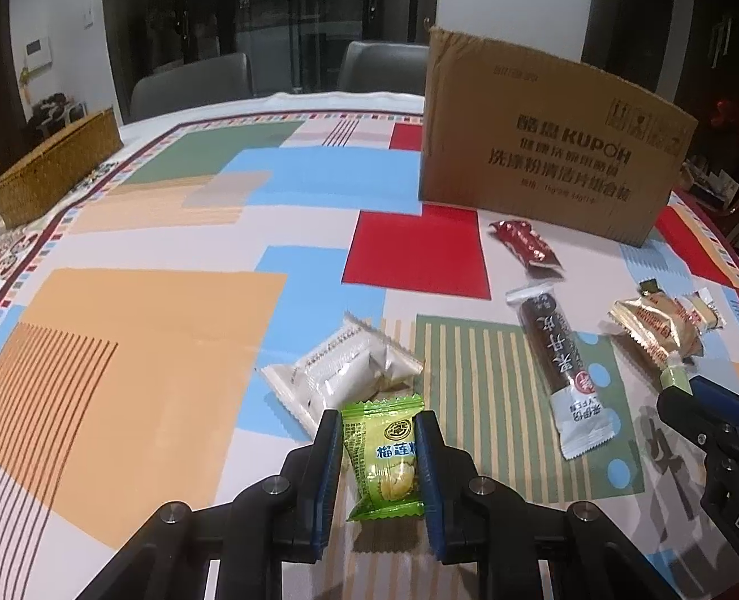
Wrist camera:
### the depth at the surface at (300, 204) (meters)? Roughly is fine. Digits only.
0.29

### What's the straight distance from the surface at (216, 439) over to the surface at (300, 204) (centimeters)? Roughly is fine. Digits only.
20

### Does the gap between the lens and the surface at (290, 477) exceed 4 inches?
no

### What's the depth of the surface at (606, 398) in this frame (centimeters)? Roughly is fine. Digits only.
16

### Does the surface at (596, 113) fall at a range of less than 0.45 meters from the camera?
yes

